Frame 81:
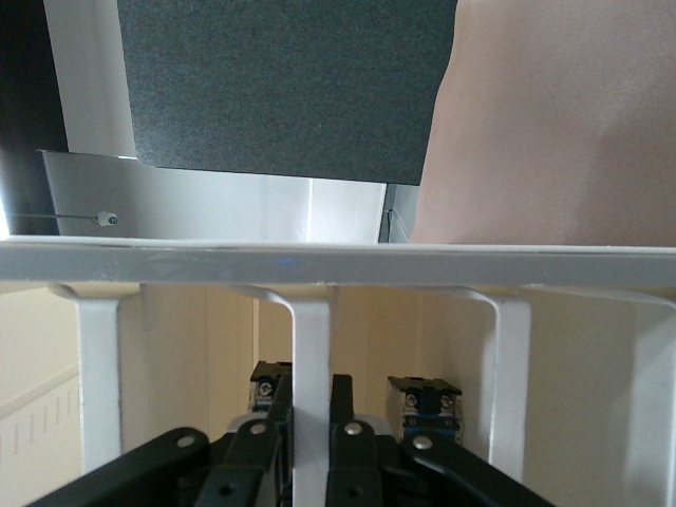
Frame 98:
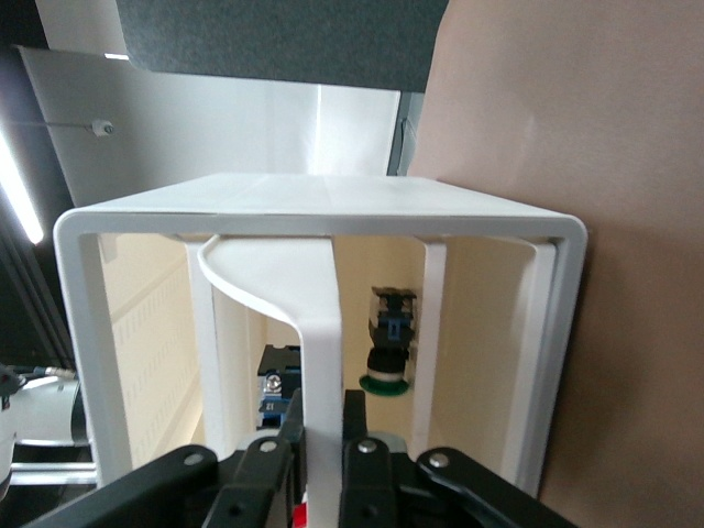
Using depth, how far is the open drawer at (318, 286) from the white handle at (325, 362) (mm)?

Around 38 mm

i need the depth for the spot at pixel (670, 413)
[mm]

Around 193 mm

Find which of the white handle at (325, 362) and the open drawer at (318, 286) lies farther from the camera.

The open drawer

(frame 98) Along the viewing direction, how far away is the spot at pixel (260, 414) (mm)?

Around 279 mm

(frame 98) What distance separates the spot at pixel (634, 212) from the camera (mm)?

Around 219 mm

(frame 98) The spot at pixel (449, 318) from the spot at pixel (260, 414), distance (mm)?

Around 213 mm

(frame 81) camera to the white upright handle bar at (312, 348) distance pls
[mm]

Around 126 mm

